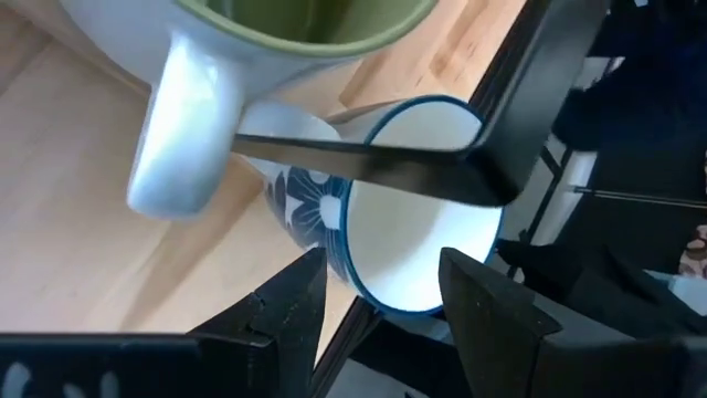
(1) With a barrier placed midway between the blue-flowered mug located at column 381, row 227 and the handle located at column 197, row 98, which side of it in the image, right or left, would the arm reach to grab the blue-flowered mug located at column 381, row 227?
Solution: right
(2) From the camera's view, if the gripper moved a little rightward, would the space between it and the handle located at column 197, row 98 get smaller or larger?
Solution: larger
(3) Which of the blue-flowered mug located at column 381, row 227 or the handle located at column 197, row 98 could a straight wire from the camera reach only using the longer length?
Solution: the blue-flowered mug
